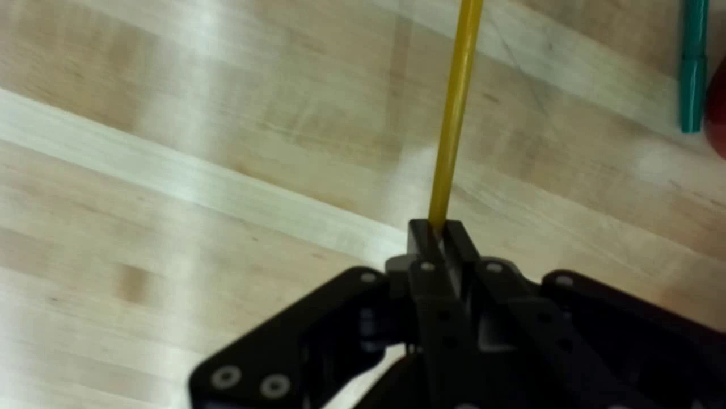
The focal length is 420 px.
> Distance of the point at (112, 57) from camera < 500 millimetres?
yes
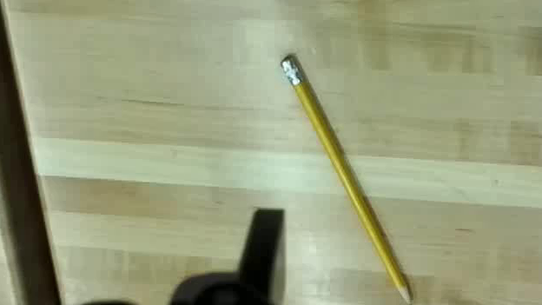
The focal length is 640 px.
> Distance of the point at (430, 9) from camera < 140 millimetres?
no
